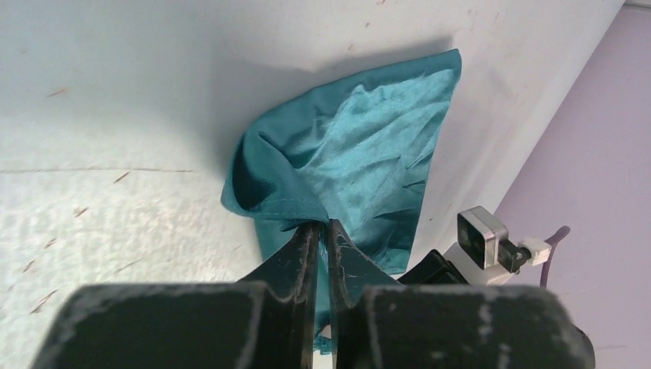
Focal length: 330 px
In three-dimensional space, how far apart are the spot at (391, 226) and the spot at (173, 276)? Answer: 21.4 centimeters
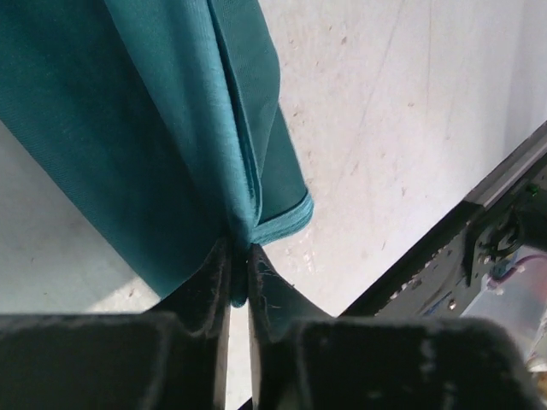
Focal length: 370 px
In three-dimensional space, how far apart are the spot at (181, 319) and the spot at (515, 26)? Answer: 34.3 centimeters
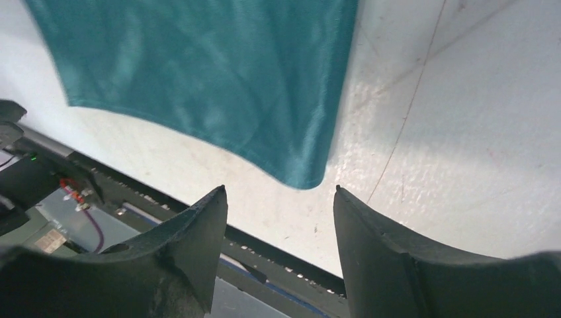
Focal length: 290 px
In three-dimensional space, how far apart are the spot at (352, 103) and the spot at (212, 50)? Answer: 8.5 centimeters
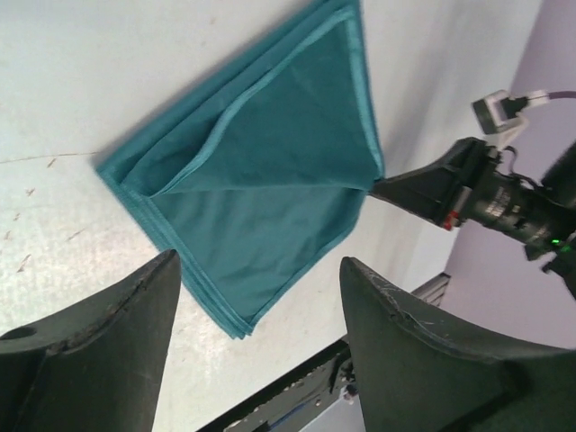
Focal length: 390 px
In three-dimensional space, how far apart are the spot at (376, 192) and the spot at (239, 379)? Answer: 25.8 centimeters
